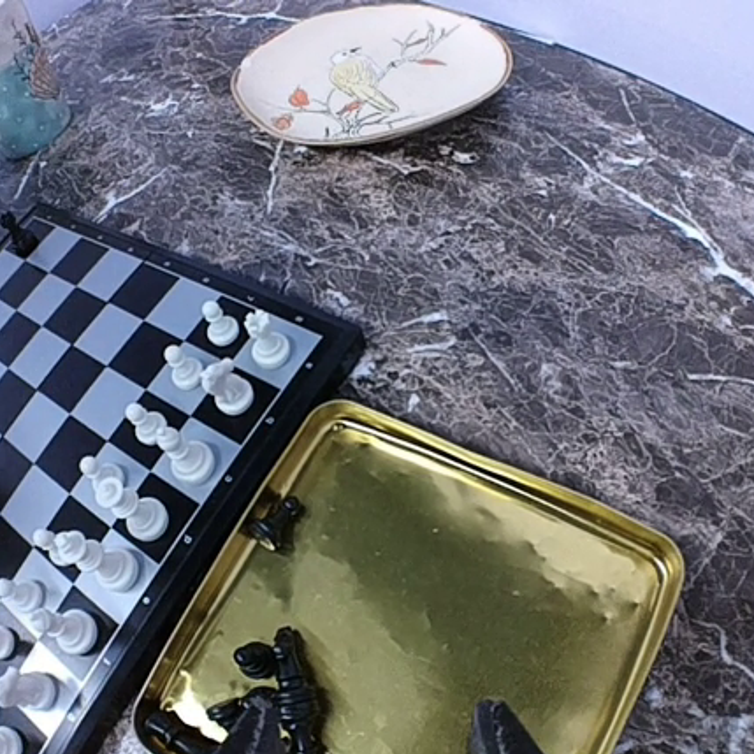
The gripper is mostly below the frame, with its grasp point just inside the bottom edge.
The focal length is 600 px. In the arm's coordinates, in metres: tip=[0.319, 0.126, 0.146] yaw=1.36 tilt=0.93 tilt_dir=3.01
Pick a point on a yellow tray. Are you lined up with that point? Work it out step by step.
Yellow tray: pixel (443, 580)
Where the gripper would land, going straight down: (415, 720)
Offset right in the image ≈ 0.013 m
Offset up in the image ≈ 0.056 m
Image right, in the arm's axes = (cos(yaw), sin(yaw)) = (cos(1.36), sin(1.36)) = (0.209, 0.978)
Image up, in the arm's axes = (-sin(yaw), cos(yaw)) = (-0.978, 0.209)
Move = offset right × image right + offset up × image up = 0.013 × (0.209, 0.978) + 0.056 × (-0.978, 0.209) = (-0.052, 0.024) m
New position = tip + move = (0.319, 0.126) + (-0.052, 0.024) = (0.267, 0.150) m
Distance to move = √((-0.052)² + 0.024²) = 0.057 m
Lined up (within 0.02 m)? 0.057 ≥ 0.02, so no
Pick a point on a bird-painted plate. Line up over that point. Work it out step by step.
Bird-painted plate: pixel (364, 74)
Where the gripper would land, going straight down: (415, 720)
Offset right in the image ≈ -0.022 m
Offset up in the image ≈ 0.409 m
Image right, in the arm's axes = (cos(yaw), sin(yaw)) = (cos(1.36), sin(1.36)) = (0.209, 0.978)
Image up, in the arm's axes = (-sin(yaw), cos(yaw)) = (-0.978, 0.209)
Move = offset right × image right + offset up × image up = -0.022 × (0.209, 0.978) + 0.409 × (-0.978, 0.209) = (-0.405, 0.064) m
New position = tip + move = (0.319, 0.126) + (-0.405, 0.064) = (-0.086, 0.190) m
Distance to move = √((-0.405)² + 0.064²) = 0.410 m
Already lined up (within 0.02 m)? 0.410 ≥ 0.02, so no
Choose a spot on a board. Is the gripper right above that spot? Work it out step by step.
Board: pixel (48, 341)
Where the gripper would land, going straight down: (415, 720)
Offset right in the image ≈ -0.200 m
Offset up in the image ≈ 0.184 m
Image right, in the arm's axes = (cos(yaw), sin(yaw)) = (cos(1.36), sin(1.36)) = (0.209, 0.978)
Image up, in the arm's axes = (-sin(yaw), cos(yaw)) = (-0.978, 0.209)
Move = offset right × image right + offset up × image up = -0.200 × (0.209, 0.978) + 0.184 × (-0.978, 0.209) = (-0.222, -0.157) m
New position = tip + move = (0.319, 0.126) + (-0.222, -0.157) = (0.097, -0.031) m
Distance to move = √((-0.222)² + (-0.157)²) = 0.272 m
Lined up (within 0.02 m)? 0.272 ≥ 0.02, so no
